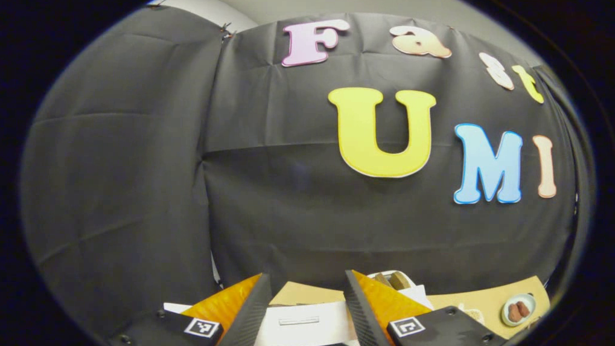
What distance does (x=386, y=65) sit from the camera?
0.576m

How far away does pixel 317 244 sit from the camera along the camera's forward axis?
64.3 centimetres

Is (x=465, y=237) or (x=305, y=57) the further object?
(x=305, y=57)

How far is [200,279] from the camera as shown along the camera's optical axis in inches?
24.25

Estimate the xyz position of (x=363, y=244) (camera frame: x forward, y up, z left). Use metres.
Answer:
(0.603, -0.279, -0.197)

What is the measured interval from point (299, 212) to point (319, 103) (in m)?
0.445

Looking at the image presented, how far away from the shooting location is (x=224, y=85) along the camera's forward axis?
2.593 feet

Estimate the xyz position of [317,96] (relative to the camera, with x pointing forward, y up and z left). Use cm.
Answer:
(65.5, 32.1, -3.5)

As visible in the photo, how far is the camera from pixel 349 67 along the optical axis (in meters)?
0.622

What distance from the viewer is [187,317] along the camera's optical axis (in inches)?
2.05

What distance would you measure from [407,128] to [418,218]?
1.136 feet

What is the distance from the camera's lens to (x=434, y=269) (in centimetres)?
52.9

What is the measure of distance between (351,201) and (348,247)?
188 millimetres

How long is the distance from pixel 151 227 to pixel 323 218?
0.627m

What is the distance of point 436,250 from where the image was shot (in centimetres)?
53.3

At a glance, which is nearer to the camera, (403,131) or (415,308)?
(415,308)

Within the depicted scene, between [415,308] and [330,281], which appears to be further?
[330,281]
